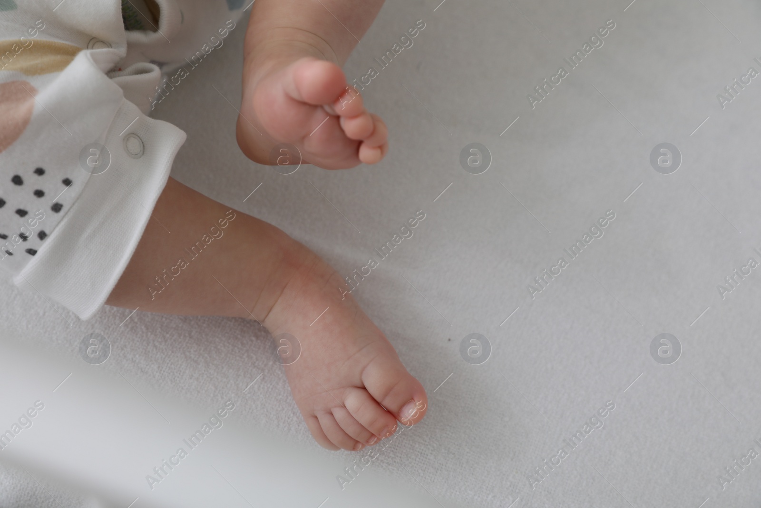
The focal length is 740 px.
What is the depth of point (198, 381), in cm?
36.4
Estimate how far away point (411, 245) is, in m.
0.393
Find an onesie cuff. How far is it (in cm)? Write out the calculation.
Position in the image: (105, 215)
Edges: (58, 302), (160, 121)
Span in the image = sqrt((160 - 58)^2 + (302 - 121)^2) = 208 px
Actual span ≈ 8.5 cm
Depth = focal length * actual span / span in the image = 740 * 8.5 / 208 = 30.2 cm
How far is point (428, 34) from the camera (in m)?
0.428
